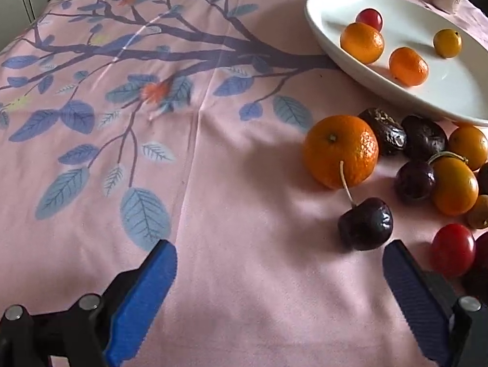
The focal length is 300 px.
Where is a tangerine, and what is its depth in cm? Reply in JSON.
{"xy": [339, 137], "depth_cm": 16.4}
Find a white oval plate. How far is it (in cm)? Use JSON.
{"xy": [469, 87], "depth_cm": 27.8}
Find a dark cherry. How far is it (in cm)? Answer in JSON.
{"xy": [365, 226], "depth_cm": 14.5}
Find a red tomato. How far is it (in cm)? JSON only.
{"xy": [453, 248], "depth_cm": 14.2}
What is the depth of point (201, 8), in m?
0.312
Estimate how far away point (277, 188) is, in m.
0.175
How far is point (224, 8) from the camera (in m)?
0.314
